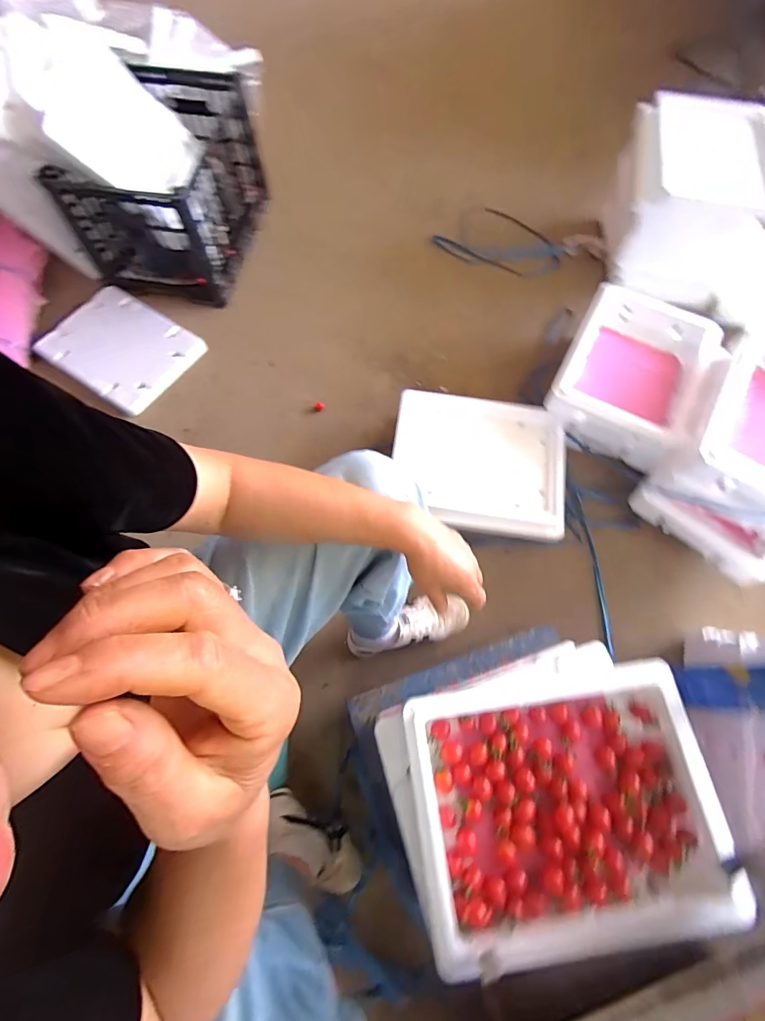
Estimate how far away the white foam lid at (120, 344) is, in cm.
112.3
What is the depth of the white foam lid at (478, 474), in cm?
90.3
